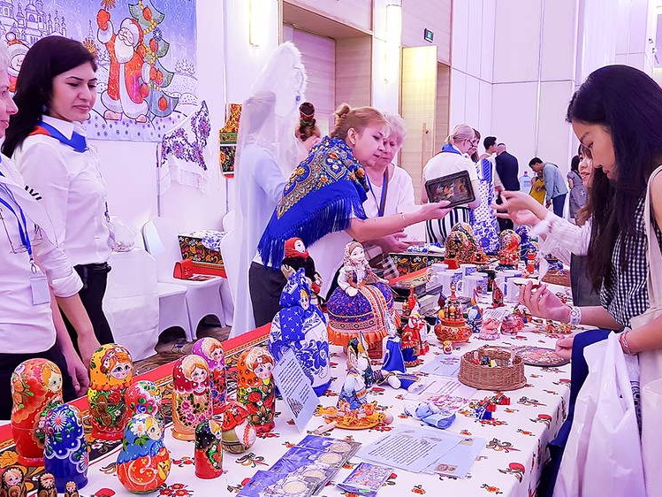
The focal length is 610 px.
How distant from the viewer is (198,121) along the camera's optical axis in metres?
4.81

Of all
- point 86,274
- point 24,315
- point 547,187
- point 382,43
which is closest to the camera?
point 24,315

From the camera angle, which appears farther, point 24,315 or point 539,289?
point 539,289

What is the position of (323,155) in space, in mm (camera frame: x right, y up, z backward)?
(-25, 325, -2127)

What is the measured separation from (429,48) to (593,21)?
5.31 meters

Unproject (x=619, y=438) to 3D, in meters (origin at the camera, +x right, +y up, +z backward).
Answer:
(0.56, -0.37, -1.19)

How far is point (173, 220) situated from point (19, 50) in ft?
5.42

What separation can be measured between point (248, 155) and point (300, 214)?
2.26ft

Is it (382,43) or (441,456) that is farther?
(382,43)

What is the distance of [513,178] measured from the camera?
785cm

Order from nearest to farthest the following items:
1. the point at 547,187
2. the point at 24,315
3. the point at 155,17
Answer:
1. the point at 24,315
2. the point at 155,17
3. the point at 547,187

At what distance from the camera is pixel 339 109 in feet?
8.28

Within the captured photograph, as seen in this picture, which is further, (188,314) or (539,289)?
(188,314)

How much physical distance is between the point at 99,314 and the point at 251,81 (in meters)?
3.51

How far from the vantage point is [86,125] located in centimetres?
391

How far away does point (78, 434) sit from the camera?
3.29 feet

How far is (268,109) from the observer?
2739 mm

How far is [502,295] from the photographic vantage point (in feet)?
7.84

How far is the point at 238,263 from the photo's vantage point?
325 cm

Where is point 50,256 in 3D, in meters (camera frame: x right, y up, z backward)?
(-0.74, -0.02, -1.61)

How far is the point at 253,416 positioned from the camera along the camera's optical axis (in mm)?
1247

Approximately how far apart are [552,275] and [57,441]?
2.30 meters

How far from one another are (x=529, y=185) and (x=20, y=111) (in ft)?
32.7
